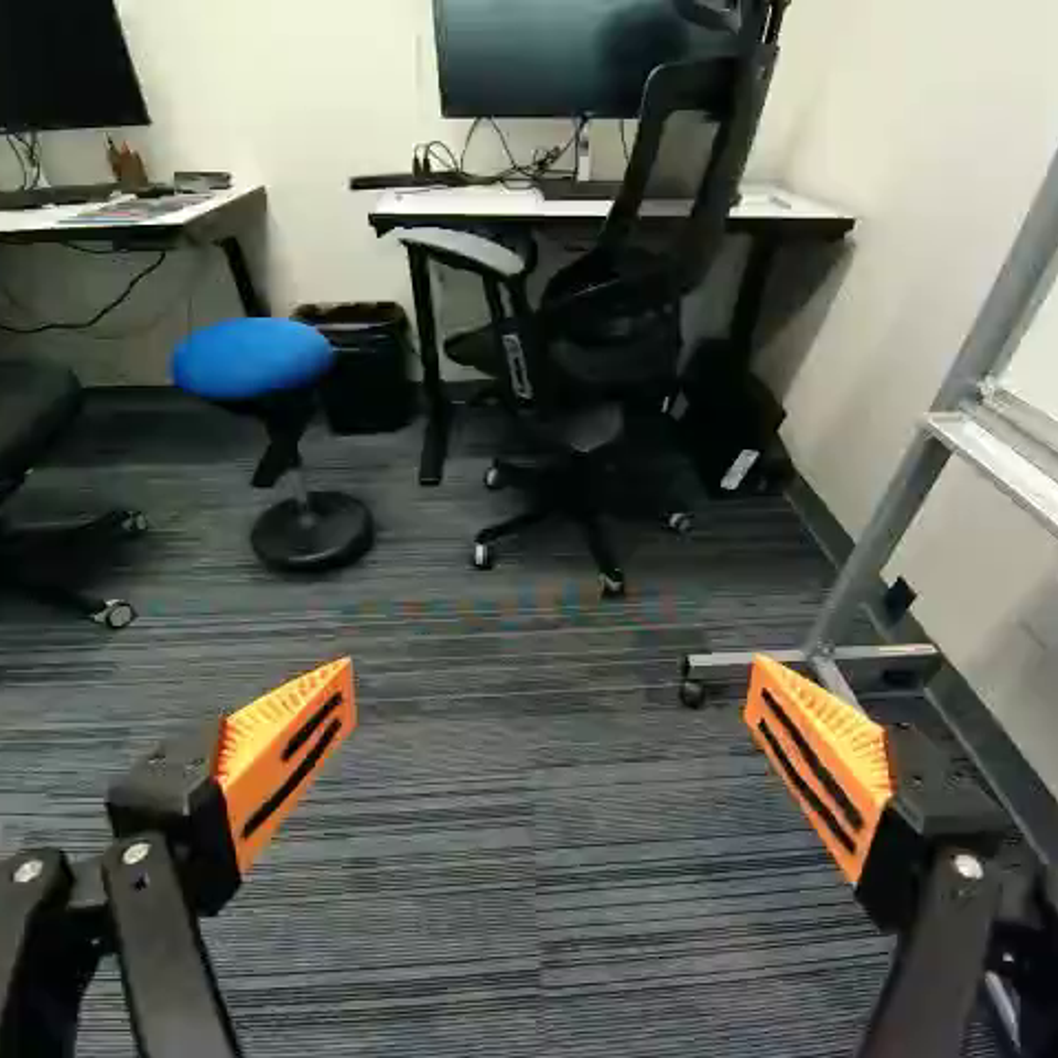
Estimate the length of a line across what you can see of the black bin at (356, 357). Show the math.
Real span ≈ 45.8 cm
Opposite edges: (351, 302), (364, 433)
Apparent span = √((364 − 351)² + (433 − 302)²) = 132 px
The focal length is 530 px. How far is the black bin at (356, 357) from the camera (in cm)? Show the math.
Depth = focal length × real span / apparent span = 530 × 45.8 / 132 = 183.9 cm
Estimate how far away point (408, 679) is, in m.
1.165
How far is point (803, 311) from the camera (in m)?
1.613
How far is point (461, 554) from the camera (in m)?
1.481
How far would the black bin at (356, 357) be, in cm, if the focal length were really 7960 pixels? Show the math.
Depth = focal length × real span / apparent span = 7960 × 45.8 / 132 = 2761.9 cm
